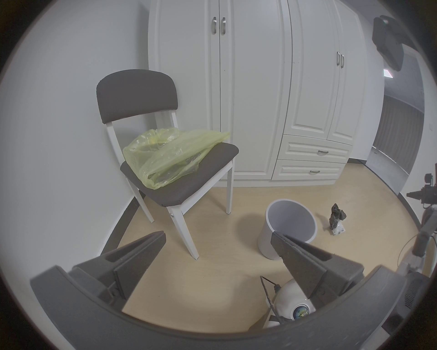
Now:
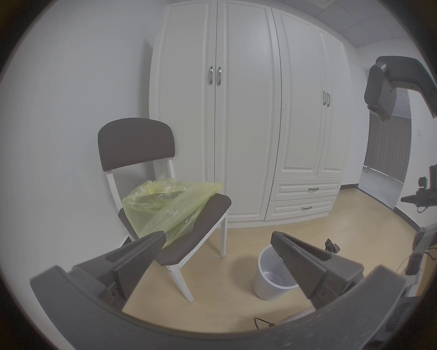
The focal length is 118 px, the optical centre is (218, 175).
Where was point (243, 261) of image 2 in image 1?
[248, 218]
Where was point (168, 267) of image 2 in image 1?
[170, 211]
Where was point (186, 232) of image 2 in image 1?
[190, 172]
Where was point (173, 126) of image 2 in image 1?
[175, 77]
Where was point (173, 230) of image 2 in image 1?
[175, 169]
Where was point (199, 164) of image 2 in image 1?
[204, 116]
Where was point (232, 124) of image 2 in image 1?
[239, 74]
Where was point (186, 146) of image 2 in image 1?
[189, 97]
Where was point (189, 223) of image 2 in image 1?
[193, 163]
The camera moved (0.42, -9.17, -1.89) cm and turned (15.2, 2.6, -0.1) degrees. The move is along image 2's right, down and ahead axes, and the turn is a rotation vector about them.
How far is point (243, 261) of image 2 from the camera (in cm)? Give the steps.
Same point in image 1: (248, 218)
Lens distortion: too large to triangulate
Depth ≈ 62.8 cm
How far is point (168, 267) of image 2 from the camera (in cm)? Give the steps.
Same point in image 1: (170, 211)
Lens distortion: too large to triangulate
Depth ≈ 25.1 cm
